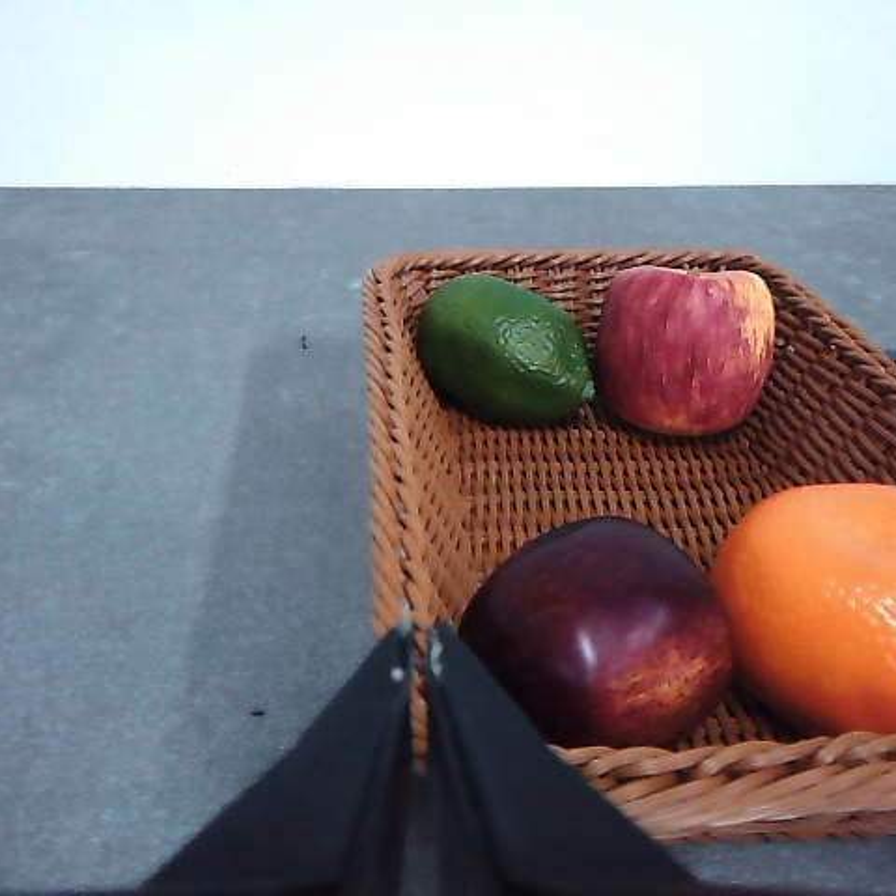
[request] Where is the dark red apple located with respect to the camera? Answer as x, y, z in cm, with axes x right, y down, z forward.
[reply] (4.1, 4.2, 19.8)
